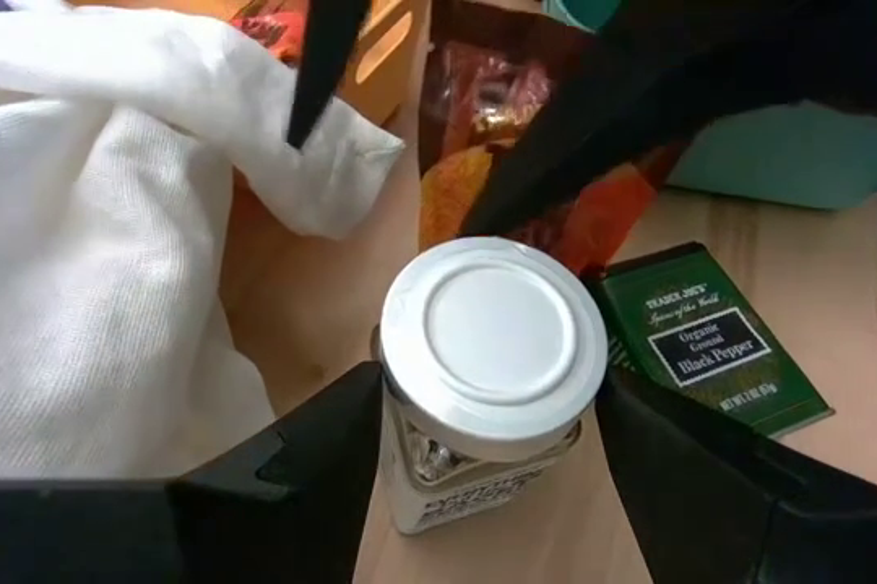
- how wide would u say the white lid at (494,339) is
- 4.4cm.
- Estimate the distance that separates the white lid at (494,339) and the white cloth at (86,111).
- 9.5cm.
